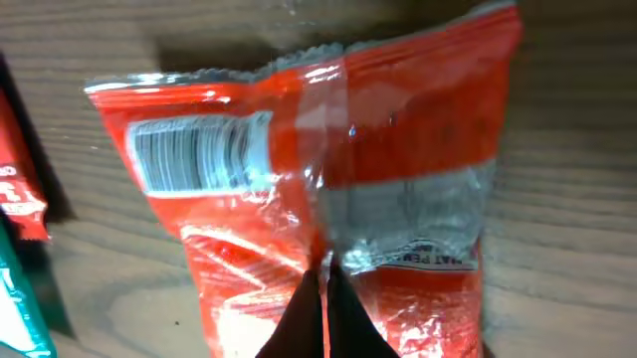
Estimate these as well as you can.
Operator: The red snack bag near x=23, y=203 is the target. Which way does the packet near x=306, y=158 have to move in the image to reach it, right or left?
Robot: left
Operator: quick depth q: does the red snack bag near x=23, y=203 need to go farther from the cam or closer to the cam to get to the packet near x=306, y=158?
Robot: closer
